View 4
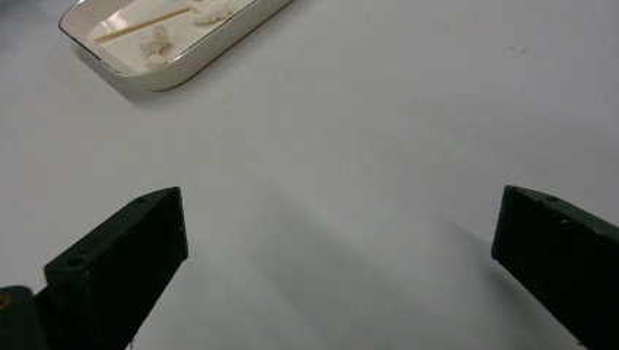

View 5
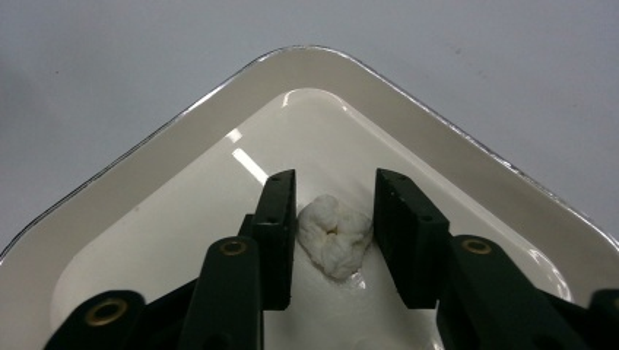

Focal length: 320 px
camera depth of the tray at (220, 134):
130 millimetres
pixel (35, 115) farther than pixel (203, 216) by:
27 millimetres
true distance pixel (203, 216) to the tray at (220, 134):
34 millimetres
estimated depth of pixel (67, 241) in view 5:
109 millimetres
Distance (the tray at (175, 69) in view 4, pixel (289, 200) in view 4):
109 millimetres
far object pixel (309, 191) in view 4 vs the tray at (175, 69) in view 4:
The tray at (175, 69) in view 4
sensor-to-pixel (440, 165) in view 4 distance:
125 millimetres
